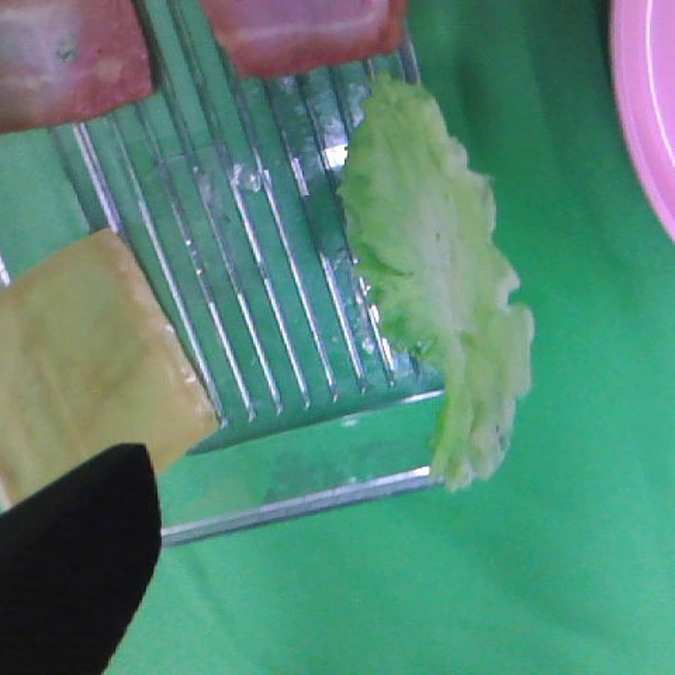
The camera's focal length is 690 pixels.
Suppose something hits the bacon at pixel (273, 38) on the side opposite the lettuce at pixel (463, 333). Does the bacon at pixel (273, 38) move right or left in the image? Right
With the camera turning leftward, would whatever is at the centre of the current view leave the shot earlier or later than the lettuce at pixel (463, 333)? Later
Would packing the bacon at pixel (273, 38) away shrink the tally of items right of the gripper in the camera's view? No
